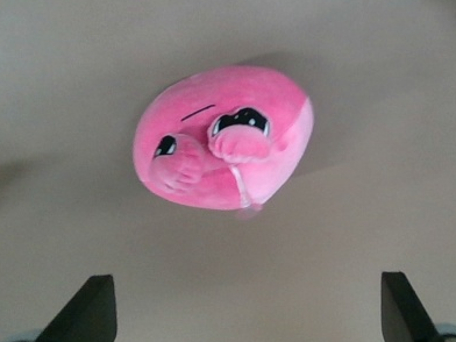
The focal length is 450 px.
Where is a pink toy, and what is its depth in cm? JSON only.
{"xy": [222, 137], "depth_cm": 35.8}
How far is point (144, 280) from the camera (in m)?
0.600
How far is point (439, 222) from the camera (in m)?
0.586
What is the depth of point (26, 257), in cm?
58.9
